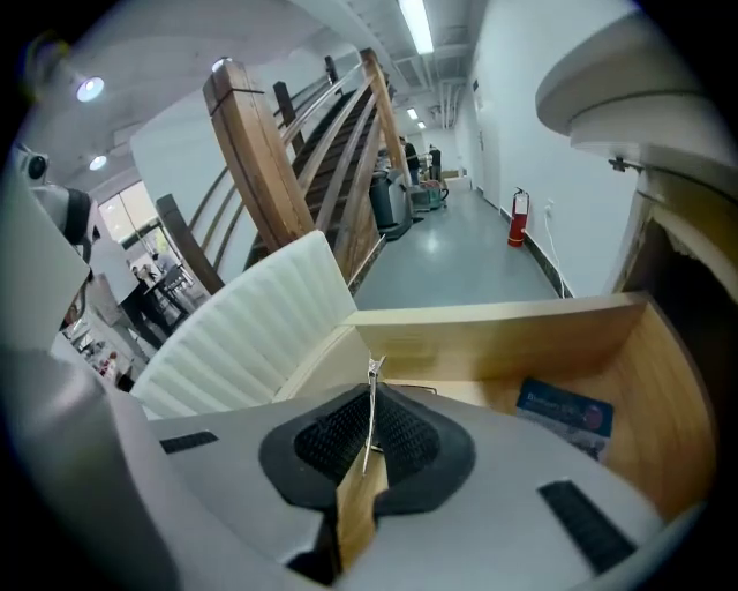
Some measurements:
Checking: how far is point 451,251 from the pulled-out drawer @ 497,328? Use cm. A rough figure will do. Best guess: 157 centimetres.
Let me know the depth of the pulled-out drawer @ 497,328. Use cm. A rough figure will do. About 10 centimetres from the camera.
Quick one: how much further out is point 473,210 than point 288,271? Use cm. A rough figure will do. It's 210 centimetres deeper.
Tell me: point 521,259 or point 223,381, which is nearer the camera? It's point 223,381.
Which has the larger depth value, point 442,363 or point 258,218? Point 258,218 is the farther one.
